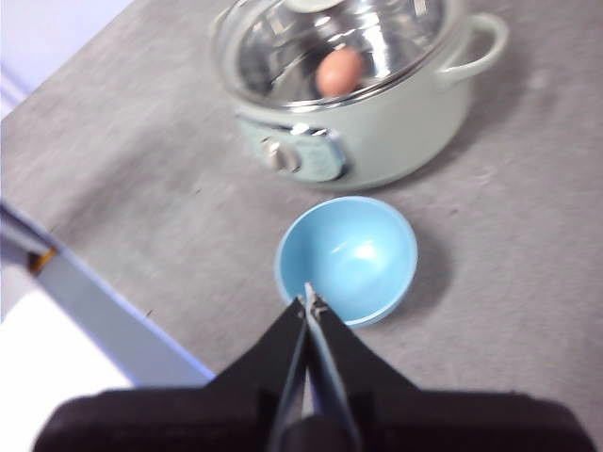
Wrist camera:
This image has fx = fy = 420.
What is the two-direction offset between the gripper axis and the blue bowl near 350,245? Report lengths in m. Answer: 0.041 meters to the right; 0.094 meters down.
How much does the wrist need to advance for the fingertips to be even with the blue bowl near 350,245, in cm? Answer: 25.8 centimeters.
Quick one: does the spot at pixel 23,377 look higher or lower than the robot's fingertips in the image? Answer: Lower.
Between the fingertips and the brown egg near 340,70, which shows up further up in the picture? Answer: The brown egg near 340,70.
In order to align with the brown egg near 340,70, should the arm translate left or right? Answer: Right.
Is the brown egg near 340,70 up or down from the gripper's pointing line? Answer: Up.
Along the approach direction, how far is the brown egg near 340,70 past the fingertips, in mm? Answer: 350 millimeters.
